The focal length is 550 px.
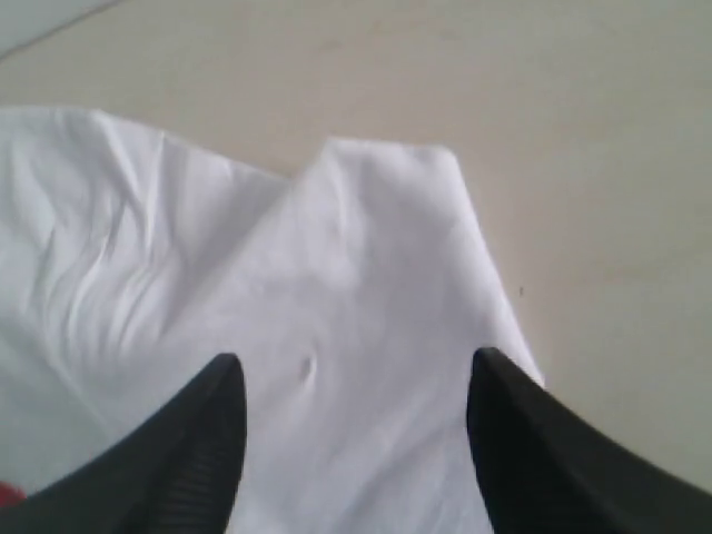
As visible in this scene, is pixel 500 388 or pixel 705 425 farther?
pixel 705 425

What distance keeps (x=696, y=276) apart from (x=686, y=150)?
0.119 feet

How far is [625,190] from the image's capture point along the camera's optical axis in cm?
16.4

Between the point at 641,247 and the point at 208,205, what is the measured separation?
0.501ft

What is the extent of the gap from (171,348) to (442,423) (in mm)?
105

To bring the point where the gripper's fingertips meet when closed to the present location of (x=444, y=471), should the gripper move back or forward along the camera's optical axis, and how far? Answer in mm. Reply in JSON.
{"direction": "forward", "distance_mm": 53}

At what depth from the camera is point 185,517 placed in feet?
0.269

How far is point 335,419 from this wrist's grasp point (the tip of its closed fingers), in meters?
0.073

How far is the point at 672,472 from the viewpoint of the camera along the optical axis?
0.152 m

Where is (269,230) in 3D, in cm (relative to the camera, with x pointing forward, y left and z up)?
(20.4, 3.1, 0.4)

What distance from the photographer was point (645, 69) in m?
0.166

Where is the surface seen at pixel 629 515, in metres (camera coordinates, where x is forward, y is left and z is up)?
(0.061, -0.031, -0.030)

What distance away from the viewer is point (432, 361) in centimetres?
17.7

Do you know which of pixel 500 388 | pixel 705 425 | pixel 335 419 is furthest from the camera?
pixel 335 419

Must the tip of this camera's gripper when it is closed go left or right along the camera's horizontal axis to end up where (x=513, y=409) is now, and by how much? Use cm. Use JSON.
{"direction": "right", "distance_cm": 2.5}

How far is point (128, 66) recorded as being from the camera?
23.5 cm

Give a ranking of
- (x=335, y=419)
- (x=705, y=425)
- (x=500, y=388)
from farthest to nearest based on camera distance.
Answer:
(x=335, y=419) → (x=705, y=425) → (x=500, y=388)

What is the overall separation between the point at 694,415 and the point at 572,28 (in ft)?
0.395

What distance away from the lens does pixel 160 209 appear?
0.223m

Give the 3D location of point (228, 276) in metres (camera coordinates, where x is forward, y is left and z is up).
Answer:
(0.207, 0.047, -0.013)

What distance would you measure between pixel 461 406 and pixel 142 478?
0.392 ft

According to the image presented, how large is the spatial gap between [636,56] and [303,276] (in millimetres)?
128

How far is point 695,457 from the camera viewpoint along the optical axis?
0.151 metres

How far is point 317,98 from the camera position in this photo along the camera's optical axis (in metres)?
0.202

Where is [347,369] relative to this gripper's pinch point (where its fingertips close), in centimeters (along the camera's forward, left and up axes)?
(6.8, 0.3, -1.0)

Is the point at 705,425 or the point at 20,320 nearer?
the point at 705,425
